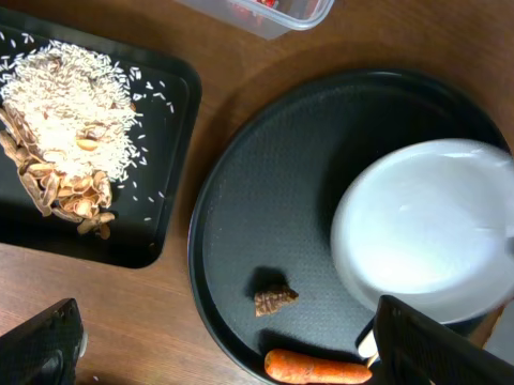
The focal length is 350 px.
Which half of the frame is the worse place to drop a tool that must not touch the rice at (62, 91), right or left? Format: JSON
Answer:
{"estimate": "left"}
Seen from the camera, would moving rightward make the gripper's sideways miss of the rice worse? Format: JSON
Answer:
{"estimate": "yes"}
